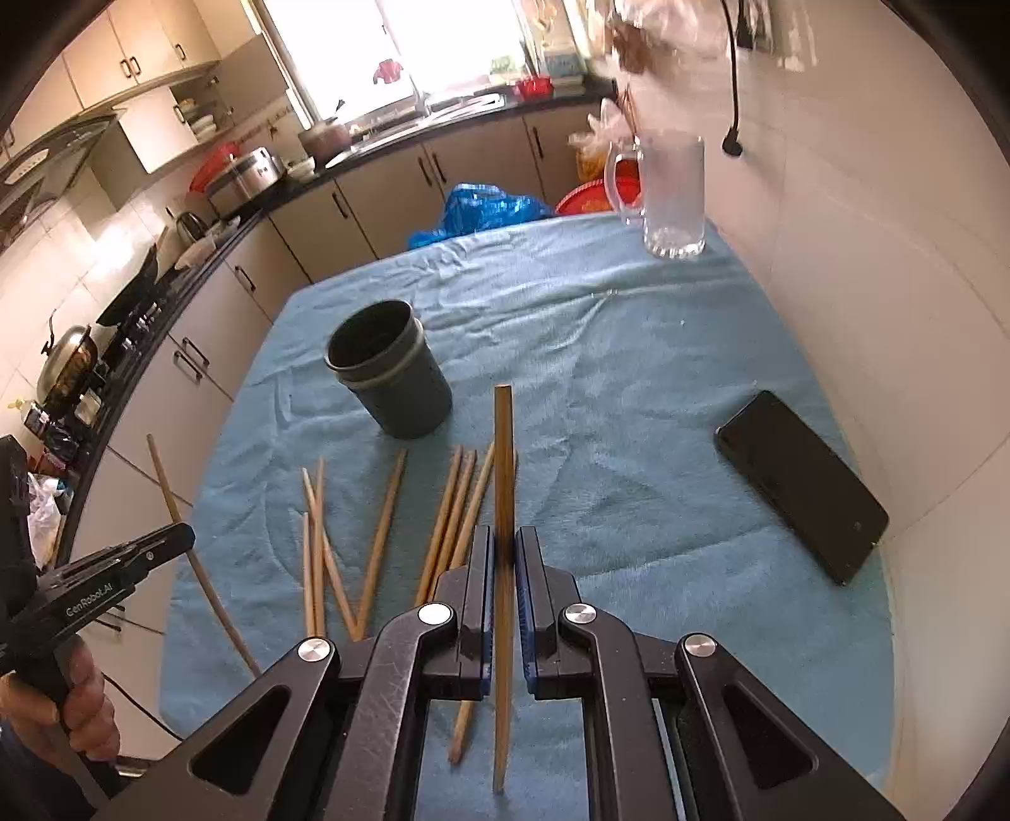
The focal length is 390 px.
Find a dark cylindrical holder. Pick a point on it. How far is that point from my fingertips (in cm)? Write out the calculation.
Where the fingertips would meet: pixel (501, 543), depth ≈ 12.9 cm
Dark cylindrical holder: pixel (411, 391), depth ≈ 30.5 cm
Ahead = object depth - fingertip depth = 30.5 - 12.9 = 17.6 cm
Right of the fingertips ≈ -7.0 cm
Down from the fingertips ≈ -7.2 cm
Distance = √(ahead² + right² + down²) = √(17.6² + (-7.0)² + (-7.2)²) = 20.3 cm
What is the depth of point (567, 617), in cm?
7.7
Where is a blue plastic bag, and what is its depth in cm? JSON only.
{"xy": [475, 209], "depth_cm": 79.4}
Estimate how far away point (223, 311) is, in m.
1.036
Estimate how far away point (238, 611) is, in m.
0.286
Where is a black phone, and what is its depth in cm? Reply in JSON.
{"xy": [801, 477], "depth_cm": 22.3}
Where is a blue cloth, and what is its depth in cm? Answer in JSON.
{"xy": [625, 352], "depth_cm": 34.0}
